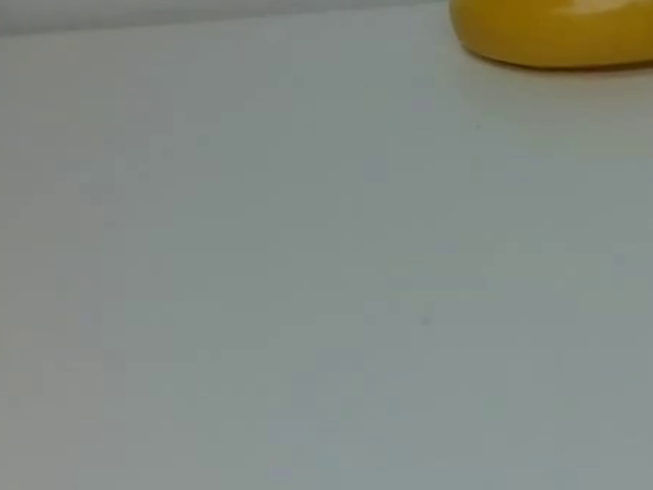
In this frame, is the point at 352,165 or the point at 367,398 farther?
the point at 352,165

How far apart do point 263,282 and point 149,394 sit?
0.183 ft

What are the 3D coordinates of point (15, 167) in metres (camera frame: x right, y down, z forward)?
(-0.111, -0.027, 0.496)

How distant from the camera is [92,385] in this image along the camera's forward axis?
15.08 inches

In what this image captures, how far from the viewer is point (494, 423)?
344mm

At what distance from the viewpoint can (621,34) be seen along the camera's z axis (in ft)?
1.56

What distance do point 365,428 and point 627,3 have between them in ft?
0.67

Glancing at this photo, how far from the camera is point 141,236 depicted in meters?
0.45

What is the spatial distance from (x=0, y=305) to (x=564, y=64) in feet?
0.71

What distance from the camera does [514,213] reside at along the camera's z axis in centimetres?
42.6

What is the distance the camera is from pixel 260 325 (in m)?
0.40

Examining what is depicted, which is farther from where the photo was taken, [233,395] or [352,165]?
[352,165]

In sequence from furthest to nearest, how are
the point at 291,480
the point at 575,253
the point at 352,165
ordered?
the point at 352,165 > the point at 575,253 > the point at 291,480

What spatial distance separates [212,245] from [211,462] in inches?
4.07

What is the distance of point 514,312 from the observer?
0.38 meters

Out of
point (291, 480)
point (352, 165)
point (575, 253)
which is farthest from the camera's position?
point (352, 165)

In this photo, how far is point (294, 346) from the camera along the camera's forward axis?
38.5cm

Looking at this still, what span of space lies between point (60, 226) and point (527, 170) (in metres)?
0.16

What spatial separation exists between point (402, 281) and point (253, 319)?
0.152 feet

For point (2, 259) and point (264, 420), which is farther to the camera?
point (2, 259)

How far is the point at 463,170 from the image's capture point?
1.486ft

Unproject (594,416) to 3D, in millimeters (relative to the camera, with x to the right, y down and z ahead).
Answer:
(69, 44, 340)

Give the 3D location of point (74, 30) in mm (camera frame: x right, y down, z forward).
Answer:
(-105, -90, 588)
